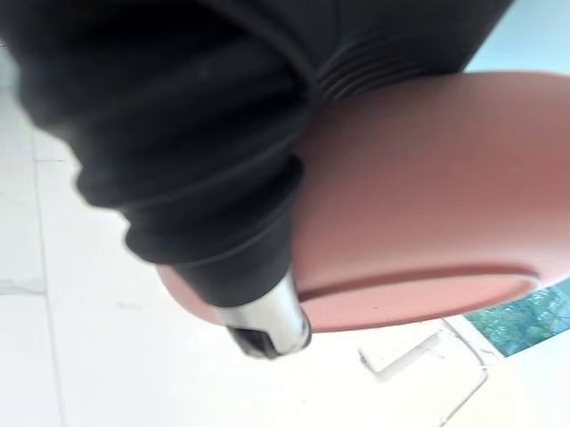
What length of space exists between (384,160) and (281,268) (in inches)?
1.64

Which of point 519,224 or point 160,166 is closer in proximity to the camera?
point 160,166

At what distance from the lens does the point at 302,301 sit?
0.102 m

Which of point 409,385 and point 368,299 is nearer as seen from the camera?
point 368,299

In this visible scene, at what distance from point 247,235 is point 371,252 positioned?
40 mm

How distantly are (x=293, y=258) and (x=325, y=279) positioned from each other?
1.4 centimetres

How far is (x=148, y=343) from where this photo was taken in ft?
1.750

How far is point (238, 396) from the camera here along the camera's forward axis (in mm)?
527

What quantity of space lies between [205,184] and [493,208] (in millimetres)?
77

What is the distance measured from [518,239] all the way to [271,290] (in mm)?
74

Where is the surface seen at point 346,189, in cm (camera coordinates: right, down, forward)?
(1.9, -1.0, 7.6)

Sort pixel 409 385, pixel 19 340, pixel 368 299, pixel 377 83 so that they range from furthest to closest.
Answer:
pixel 409 385 > pixel 19 340 > pixel 368 299 > pixel 377 83

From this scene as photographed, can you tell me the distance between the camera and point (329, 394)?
1.786 ft

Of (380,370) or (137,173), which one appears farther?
(380,370)

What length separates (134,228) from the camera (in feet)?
0.208

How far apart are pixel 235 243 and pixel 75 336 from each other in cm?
58.8

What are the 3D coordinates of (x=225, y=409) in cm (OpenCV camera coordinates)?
(-9.9, 35.1, 51.1)

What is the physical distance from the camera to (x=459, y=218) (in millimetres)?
75

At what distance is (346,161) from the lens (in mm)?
75

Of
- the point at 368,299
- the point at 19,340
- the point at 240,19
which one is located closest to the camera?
the point at 240,19

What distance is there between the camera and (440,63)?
0.065 meters

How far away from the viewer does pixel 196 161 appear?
49 mm

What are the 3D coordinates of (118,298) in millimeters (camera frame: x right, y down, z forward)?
(-308, 142, 521)
